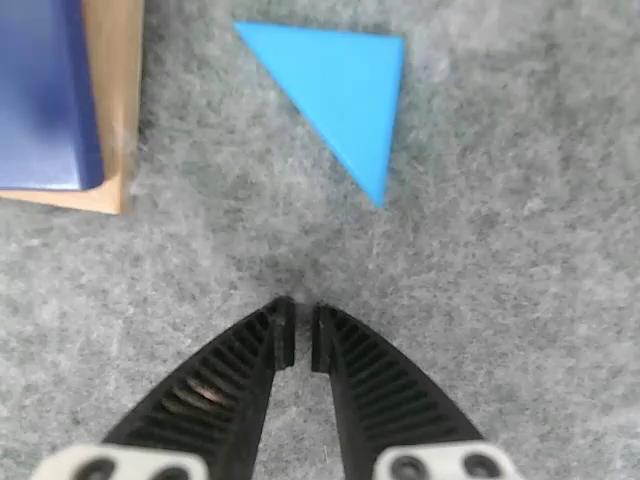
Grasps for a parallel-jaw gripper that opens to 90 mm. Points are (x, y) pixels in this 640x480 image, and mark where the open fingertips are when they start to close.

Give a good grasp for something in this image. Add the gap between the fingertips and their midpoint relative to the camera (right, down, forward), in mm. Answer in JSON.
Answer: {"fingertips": [[270, 153], [442, 5]], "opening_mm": 47, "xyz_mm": [5, -34, 97]}

